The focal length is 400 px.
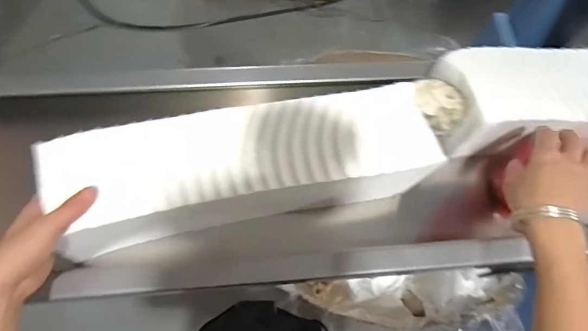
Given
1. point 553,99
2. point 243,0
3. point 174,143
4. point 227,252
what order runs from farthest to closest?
1. point 243,0
2. point 227,252
3. point 553,99
4. point 174,143

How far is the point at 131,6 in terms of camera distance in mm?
1708

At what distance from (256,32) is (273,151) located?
1.39 m

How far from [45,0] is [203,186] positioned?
1706 mm

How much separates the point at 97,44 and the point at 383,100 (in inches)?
63.45

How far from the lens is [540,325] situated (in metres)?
0.36

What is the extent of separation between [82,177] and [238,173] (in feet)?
0.56

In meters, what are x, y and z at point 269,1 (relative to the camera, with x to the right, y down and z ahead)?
(-0.105, -0.701, 1.712)

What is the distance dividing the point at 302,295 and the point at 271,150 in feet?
1.16

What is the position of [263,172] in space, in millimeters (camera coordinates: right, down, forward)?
(-34, 8, 453)

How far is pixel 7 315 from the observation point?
0.37 meters

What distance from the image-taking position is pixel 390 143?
1.556 feet

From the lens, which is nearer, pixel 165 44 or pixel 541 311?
pixel 541 311

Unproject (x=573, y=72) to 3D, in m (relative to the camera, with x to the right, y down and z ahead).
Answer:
(0.375, -0.125, 0.538)

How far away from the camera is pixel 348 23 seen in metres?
1.67

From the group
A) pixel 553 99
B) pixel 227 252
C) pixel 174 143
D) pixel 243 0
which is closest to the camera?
pixel 174 143

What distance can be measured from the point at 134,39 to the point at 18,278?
1581 millimetres

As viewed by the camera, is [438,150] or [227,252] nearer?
[438,150]

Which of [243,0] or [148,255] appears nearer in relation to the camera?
[148,255]

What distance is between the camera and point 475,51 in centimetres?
53.3

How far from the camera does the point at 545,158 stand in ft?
1.39

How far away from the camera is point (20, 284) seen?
1.252 feet

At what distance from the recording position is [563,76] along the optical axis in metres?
0.54
